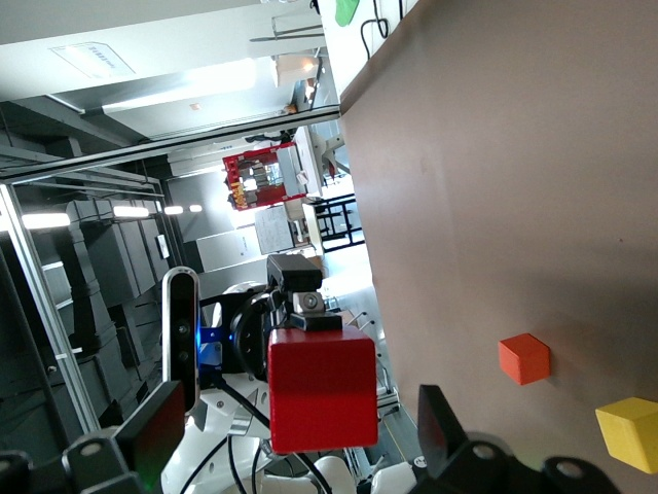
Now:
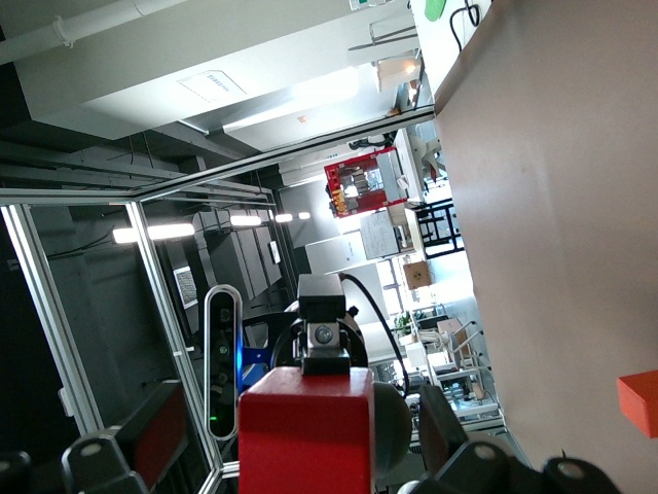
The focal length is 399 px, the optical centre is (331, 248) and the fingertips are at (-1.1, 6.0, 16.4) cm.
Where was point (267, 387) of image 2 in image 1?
[285, 339]
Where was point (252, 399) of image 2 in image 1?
[281, 348]
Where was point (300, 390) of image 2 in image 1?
[312, 340]
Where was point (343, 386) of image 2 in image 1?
[341, 337]
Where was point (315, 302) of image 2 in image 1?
[296, 275]
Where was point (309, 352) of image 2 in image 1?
[301, 315]
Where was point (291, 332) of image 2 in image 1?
[252, 309]
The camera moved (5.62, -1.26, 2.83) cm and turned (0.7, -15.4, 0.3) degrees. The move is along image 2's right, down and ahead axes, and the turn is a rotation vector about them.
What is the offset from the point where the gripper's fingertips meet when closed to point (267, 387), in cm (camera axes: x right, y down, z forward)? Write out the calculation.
Match in image 1: (285, 339)
Lens distortion: small
With the camera's turn undone = (285, 339) rotated by (-0.7, 15.4, -0.3) degrees = (393, 345)
Shift in x = 393 - 267 = 126 px
Pixels from centre = 393 - 331 = 62 px
Depth = (focal length * move right - pixels from centre * move ahead) / shift = (399 * 5.62 - 62 * 2.83) / 126 = (2242.38 - 175.46) / 126 = 2066.92 / 126 = 16.4 cm
Right of the camera = (x - centre x) * depth / focal length = (267 - 331) * 16.4 / 399 = -2.6 cm
Down from the camera = (y - centre y) * depth / focal length = (387 - 248) * 16.4 / 399 = 5.7 cm
Offset = (right, down, depth) - fingertips = (-2.6, 5.7, 16.4) - (-1.1, 6.0, 16.4) = (-1.5, -0.3, 0.0) cm
If I closed now, would that point be between the fingertips? yes
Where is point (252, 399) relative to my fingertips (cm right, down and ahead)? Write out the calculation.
Match in image 1: (281, 348)
Lens distortion: small
With the camera's turn undone = (281, 348) rotated by (-0.7, 15.4, -0.3) degrees = (389, 353)
Shift in x = 389 - 252 = 137 px
Pixels from centre = 389 - 331 = 58 px
Depth = (focal length * move right - pixels from centre * move ahead) / shift = (399 * 5.62 - 58 * 2.83) / 137 = (2242.38 - 164.14) / 137 = 2078.24 / 137 = 15.2 cm
Right of the camera = (x - centre x) * depth / focal length = (252 - 331) * 15.2 / 399 = -3.0 cm
Down from the camera = (y - centre y) * depth / focal length = (399 - 248) * 15.2 / 399 = 5.8 cm
Offset = (right, down, depth) - fingertips = (-3.0, 5.8, 15.2) - (-1.1, 6.0, 16.4) = (-1.9, -0.2, -1.2) cm
If I closed now, would that point be between the fingertips? yes
